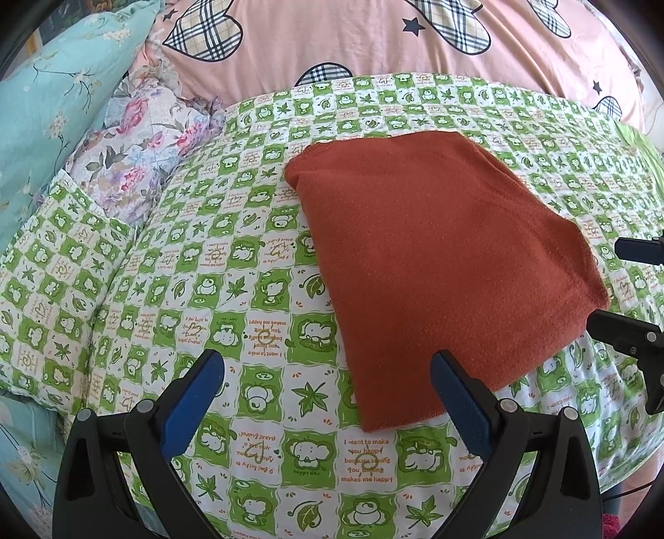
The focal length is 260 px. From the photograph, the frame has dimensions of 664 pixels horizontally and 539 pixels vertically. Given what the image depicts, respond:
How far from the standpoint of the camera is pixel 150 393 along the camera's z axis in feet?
0.637

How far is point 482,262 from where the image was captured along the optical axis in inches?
6.51

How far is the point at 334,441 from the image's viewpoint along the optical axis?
0.155 m

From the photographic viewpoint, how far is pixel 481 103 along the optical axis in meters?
0.343

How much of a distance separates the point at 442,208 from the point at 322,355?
0.160 metres

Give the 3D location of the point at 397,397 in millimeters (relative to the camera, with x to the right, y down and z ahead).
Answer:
(46, 76, 148)

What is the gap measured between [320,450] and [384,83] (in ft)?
1.837

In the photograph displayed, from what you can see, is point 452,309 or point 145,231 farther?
point 145,231

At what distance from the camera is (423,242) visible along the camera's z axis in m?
0.184

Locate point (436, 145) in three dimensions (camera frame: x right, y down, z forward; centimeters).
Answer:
(13.2, -16.2, 25.9)

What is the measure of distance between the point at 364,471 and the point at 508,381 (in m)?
0.113

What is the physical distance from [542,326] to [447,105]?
0.424 m

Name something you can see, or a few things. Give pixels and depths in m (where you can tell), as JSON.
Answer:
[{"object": "turquoise floral cushion", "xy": [54, 99]}, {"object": "green-and-white patterned bedsheet", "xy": [233, 257], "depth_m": 0.269}, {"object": "rust-orange garment", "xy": [439, 257], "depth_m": 0.174}, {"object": "floral pillow", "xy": [140, 149], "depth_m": 0.353}]

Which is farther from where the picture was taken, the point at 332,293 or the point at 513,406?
the point at 332,293

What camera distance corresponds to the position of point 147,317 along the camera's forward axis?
248 millimetres

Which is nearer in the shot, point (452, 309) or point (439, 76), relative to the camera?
point (452, 309)

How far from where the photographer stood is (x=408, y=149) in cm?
27.0

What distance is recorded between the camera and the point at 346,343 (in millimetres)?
176
